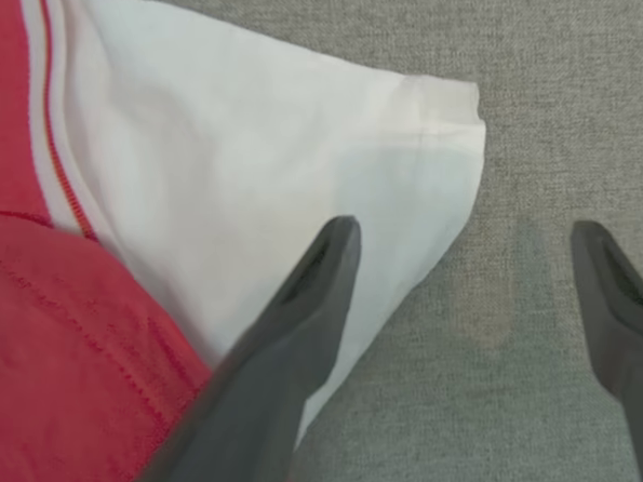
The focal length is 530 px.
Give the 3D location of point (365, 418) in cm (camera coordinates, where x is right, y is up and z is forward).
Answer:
(1.3, -5.1, 16.0)

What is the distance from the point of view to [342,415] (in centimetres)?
16.0

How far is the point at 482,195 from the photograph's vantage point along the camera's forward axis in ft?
0.48

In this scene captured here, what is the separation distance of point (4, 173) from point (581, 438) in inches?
6.84

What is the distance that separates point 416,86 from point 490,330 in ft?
0.24

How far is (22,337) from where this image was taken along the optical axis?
13.4cm

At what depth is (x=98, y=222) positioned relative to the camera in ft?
0.45

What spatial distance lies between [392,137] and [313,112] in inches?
0.79

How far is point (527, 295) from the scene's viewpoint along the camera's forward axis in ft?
0.49

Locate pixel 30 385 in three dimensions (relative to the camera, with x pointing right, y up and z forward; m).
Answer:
(-0.062, -0.031, 0.136)

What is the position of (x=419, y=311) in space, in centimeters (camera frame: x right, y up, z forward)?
(2.8, -2.1, 15.3)

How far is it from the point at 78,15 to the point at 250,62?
49 millimetres

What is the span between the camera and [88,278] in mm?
134

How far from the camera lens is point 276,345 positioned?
0.08m

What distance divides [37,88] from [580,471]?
0.19m

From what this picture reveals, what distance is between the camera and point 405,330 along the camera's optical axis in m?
0.15

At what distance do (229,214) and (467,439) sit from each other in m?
0.10

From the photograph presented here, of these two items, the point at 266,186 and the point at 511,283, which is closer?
the point at 266,186

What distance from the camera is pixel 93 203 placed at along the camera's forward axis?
13.8 centimetres

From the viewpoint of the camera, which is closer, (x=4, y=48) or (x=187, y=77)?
(x=187, y=77)

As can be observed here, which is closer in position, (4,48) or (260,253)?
(260,253)
